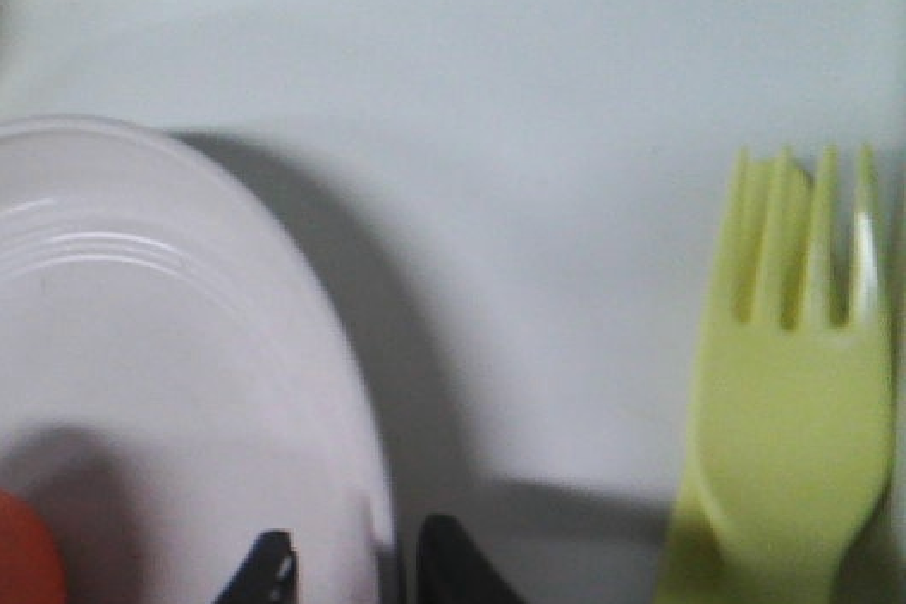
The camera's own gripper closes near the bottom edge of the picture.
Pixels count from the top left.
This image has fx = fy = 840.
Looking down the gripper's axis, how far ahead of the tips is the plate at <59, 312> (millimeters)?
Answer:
That'd be 93 mm.
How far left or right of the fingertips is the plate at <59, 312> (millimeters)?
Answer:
Around 72 mm left.
